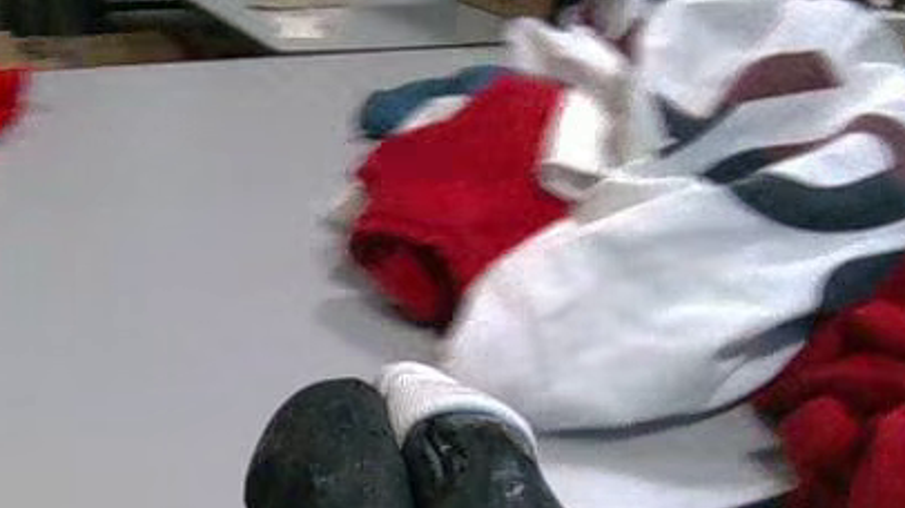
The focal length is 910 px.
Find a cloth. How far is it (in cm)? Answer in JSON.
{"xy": [455, 199], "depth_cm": 41.4}
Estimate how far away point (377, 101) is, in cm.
65.1
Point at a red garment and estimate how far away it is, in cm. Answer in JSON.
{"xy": [897, 406], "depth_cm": 30.2}
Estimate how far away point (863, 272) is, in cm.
35.0
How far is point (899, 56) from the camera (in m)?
0.429
